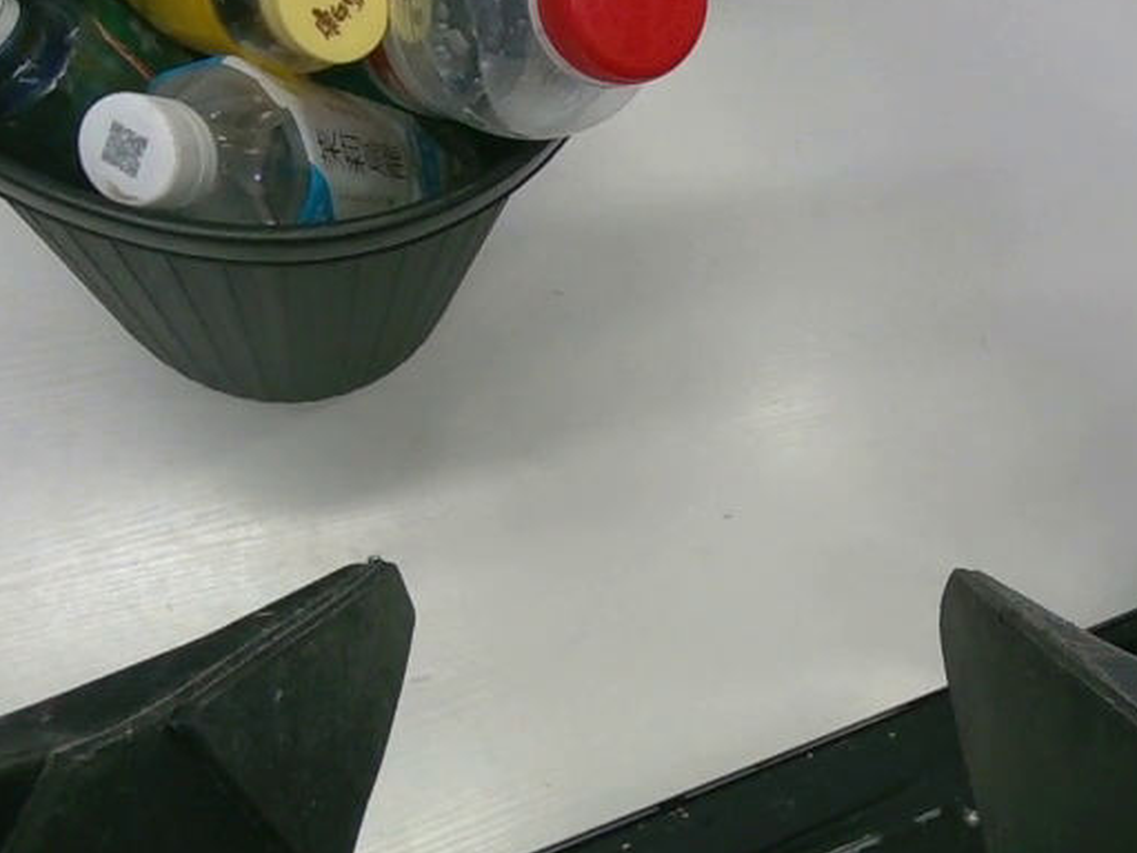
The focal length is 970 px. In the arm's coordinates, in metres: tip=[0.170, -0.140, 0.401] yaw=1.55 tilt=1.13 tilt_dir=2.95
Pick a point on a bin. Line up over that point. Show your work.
Bin: at (278, 312)
Going straight down, the gripper lands at: (442, 656)
Offset right in the picture ≈ -0.081 m
Offset up in the picture ≈ 0.112 m
Picture right, in the arm's axes = (cos(yaw), sin(yaw)) = (cos(1.55), sin(1.55)) = (0.021, 1.000)
Picture up, in the arm's axes = (-sin(yaw), cos(yaw)) = (-1.000, 0.021)
Move = offset right × picture right + offset up × picture up = -0.081 × (0.021, 1.000) + 0.112 × (-1.000, 0.021) = (-0.114, -0.079) m
Target = tip + move = (0.170, -0.140) + (-0.114, -0.079) = (0.056, -0.219) m
Distance to move = √((-0.114)² + (-0.079)²) = 0.139 m
Lined up before moving (within 0.02 m)? 0.139 ≥ 0.02, so no
